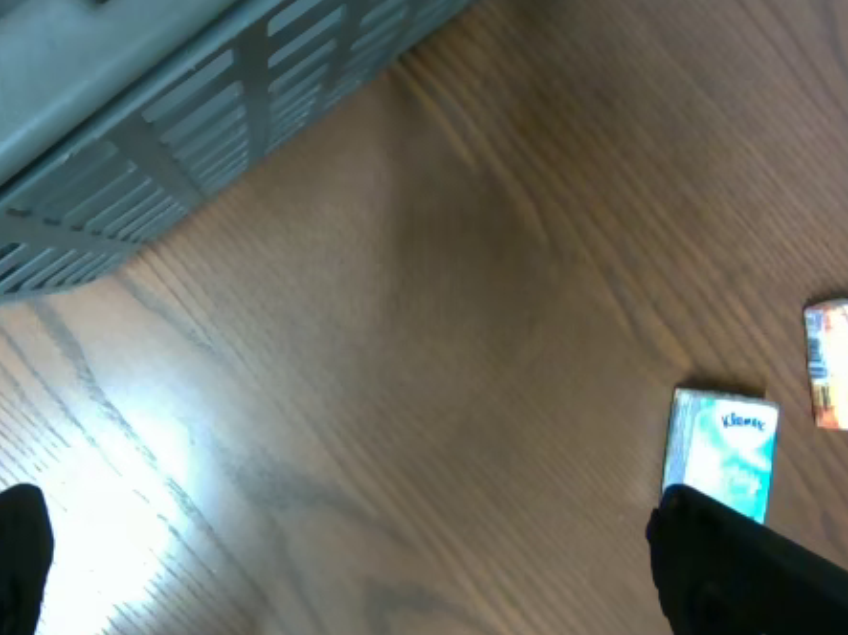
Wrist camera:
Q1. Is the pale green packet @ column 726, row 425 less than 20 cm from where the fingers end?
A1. no

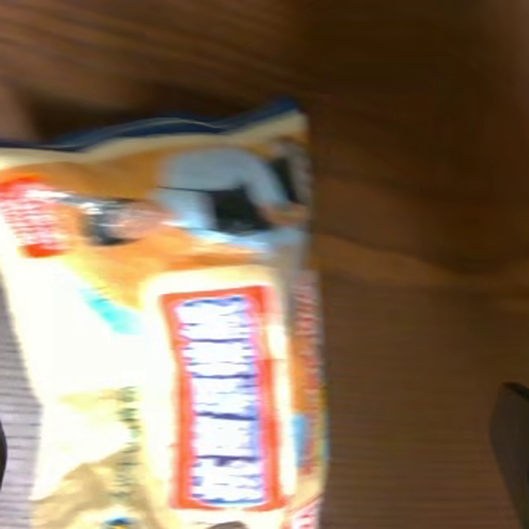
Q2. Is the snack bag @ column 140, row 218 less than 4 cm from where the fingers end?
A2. no

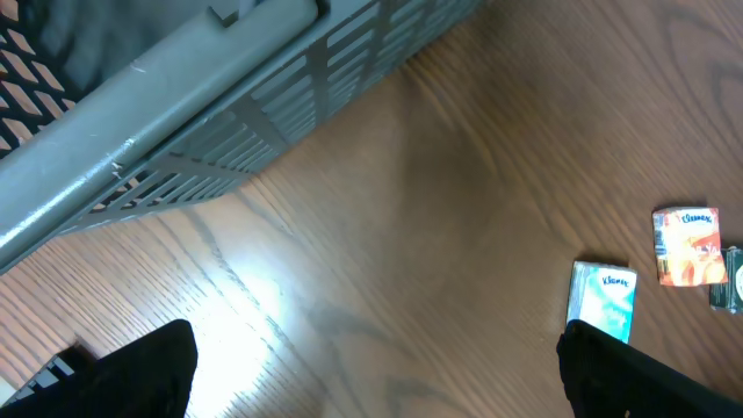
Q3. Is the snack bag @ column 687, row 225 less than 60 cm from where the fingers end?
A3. yes

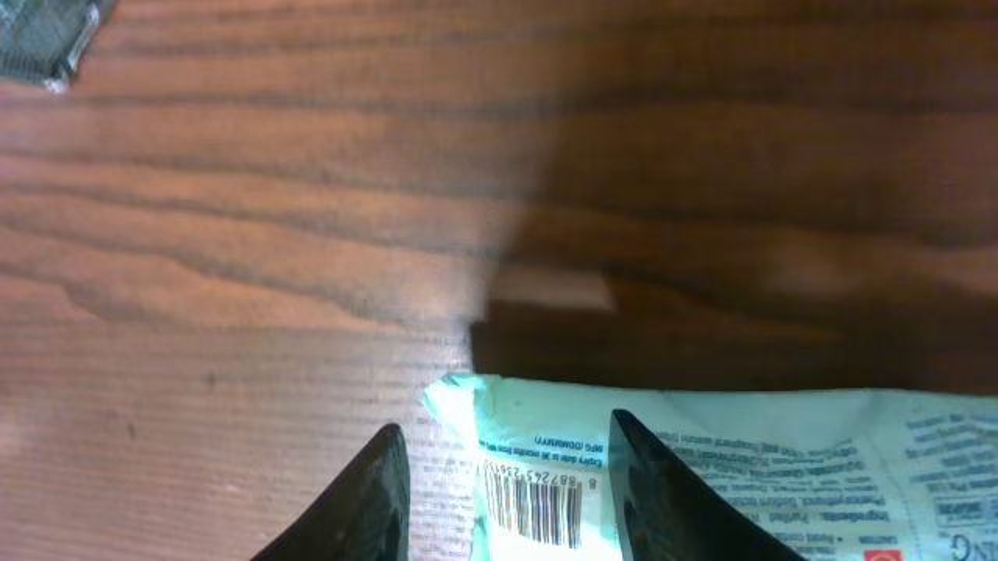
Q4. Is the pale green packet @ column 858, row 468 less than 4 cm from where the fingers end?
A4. no

